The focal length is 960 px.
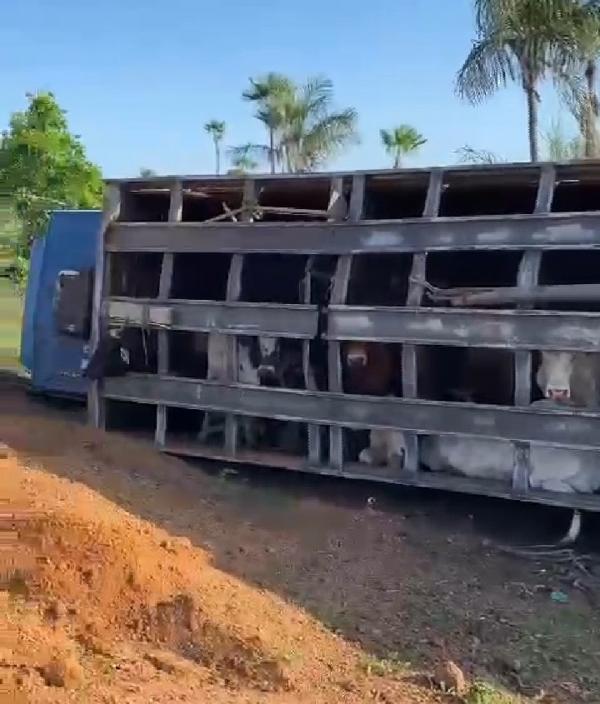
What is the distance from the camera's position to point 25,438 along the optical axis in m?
7.05

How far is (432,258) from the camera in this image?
6.66m

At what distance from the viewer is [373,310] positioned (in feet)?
19.9

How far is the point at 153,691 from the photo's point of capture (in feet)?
12.2

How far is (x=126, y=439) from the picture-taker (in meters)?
7.31

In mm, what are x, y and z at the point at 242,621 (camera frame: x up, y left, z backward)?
(-1243, 265, -4441)

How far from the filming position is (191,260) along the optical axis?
24.3ft

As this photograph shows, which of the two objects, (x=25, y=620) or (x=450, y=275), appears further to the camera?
(x=450, y=275)

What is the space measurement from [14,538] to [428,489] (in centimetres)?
301

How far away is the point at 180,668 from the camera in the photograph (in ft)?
13.1

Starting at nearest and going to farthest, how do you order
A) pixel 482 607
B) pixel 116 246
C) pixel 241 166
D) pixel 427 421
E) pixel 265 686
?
1. pixel 265 686
2. pixel 482 607
3. pixel 427 421
4. pixel 116 246
5. pixel 241 166

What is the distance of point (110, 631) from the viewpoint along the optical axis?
4176mm

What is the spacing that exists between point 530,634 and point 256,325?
2.79 metres

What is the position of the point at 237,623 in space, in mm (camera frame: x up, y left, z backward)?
(-1241, 286, -4402)

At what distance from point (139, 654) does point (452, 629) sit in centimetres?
161

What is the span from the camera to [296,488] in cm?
686

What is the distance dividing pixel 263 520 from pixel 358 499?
2.58 feet

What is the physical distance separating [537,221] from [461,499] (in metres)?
2.00

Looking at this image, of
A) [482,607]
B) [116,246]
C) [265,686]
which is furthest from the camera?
[116,246]

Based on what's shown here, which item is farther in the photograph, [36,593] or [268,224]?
[268,224]

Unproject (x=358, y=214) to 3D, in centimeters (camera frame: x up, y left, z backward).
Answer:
(89, -38, -623)

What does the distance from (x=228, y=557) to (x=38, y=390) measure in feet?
12.6

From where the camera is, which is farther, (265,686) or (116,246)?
(116,246)
